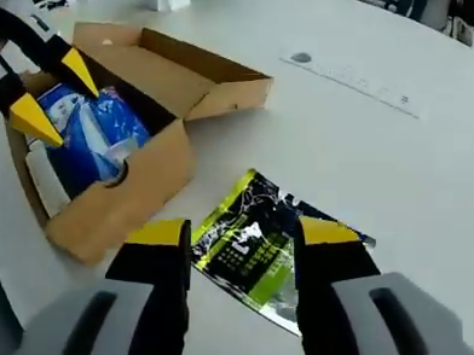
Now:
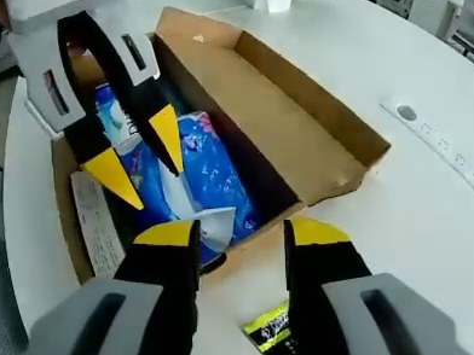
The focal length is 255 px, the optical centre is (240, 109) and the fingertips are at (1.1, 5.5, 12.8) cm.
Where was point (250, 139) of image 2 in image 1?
[149, 96]
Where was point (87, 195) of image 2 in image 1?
[39, 166]
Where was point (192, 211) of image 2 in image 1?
[107, 148]
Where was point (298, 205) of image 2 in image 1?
[176, 121]
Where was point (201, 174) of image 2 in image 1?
[114, 127]
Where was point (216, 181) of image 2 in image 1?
[126, 129]
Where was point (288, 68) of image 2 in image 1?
[181, 45]
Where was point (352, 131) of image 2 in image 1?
[238, 76]
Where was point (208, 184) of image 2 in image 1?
[120, 133]
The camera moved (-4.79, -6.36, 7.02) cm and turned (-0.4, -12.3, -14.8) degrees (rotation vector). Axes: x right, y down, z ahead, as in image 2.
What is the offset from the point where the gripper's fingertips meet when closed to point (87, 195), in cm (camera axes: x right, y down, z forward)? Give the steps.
Same point in image 1: (39, 166)
Lens distortion: too large to triangulate
Depth by eye ≈ 17.0 cm
Right of the camera ≈ -12.3 cm
Down from the camera ≈ 6.9 cm
From the fingertips = (right, down, depth) − fingertips = (-12.3, 6.9, 17.0) − (1.1, 5.5, 12.8) = (-13.4, 1.4, 4.2) cm
Would the fingertips close on that exact spot? no
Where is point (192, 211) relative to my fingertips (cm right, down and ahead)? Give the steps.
Same point in image 1: (107, 148)
Lens distortion: too large to triangulate
Depth by eye ≈ 16.6 cm
Right of the camera ≈ -3.4 cm
Down from the camera ≈ 7.2 cm
From the fingertips = (right, down, depth) − fingertips = (-3.4, 7.2, 16.6) − (1.1, 5.5, 12.8) = (-4.5, 1.7, 3.8) cm
Would the fingertips close on that exact spot? no
